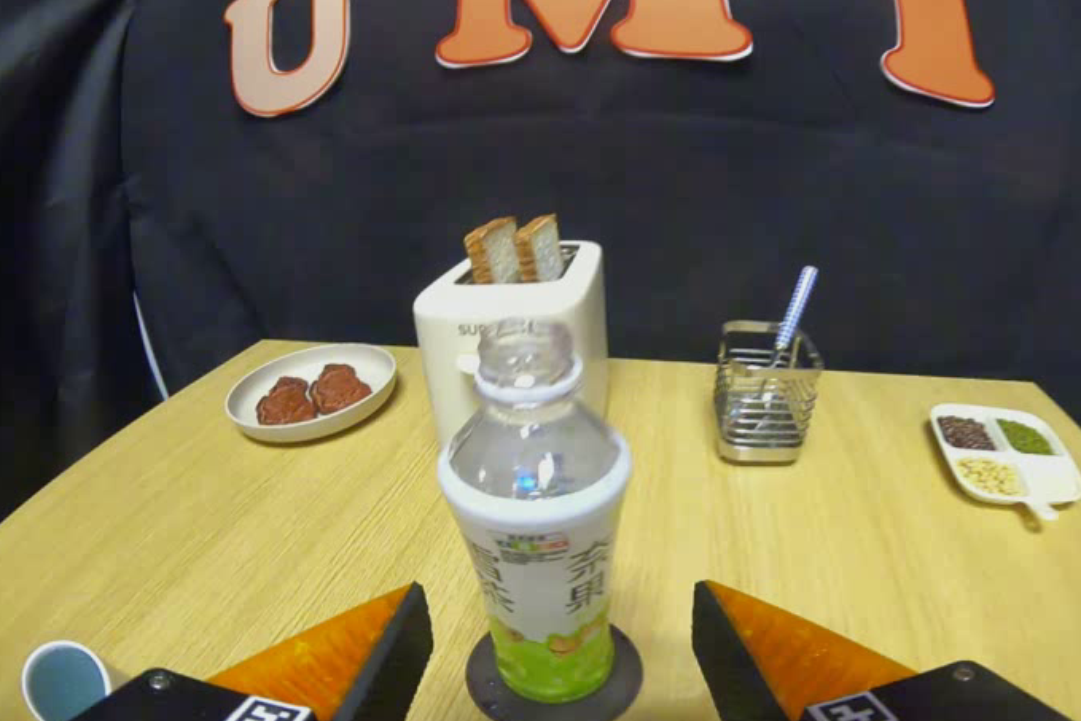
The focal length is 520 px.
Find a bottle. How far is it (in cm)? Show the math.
Position in the image: (530, 463)
Edges: (462, 534), (628, 482)
Span in pixels = sqrt((628 - 462)^2 + (534 - 482)^2) = 174 px
True span: about 4.9 cm
Depth = focal length * true span / span in pixels = 520 * 4.9 / 174 = 14.6 cm
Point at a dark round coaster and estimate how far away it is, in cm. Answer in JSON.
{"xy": [567, 718], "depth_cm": 20.3}
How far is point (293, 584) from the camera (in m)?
0.295
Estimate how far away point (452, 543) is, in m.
0.335
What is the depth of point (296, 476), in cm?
40.8
